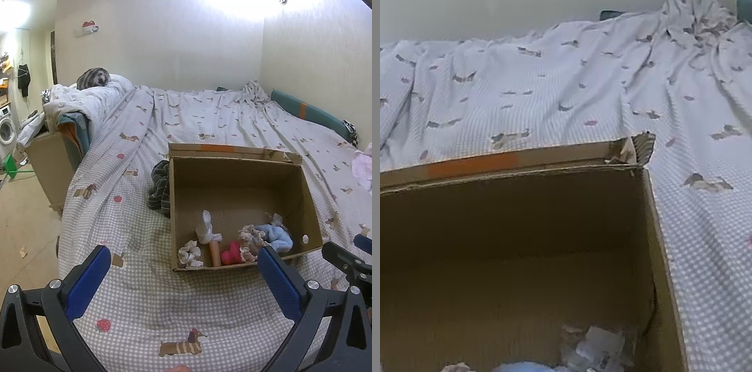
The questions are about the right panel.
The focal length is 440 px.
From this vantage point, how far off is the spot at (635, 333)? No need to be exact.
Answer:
31 centimeters
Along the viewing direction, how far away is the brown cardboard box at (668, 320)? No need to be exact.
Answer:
23 centimeters
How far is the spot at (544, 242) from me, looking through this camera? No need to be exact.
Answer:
34 centimeters
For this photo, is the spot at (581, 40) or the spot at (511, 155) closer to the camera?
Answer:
the spot at (511, 155)
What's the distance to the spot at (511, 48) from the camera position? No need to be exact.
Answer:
122 centimeters
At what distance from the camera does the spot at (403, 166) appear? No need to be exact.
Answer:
71 centimeters
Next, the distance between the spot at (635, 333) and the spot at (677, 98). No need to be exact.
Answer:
62 centimeters
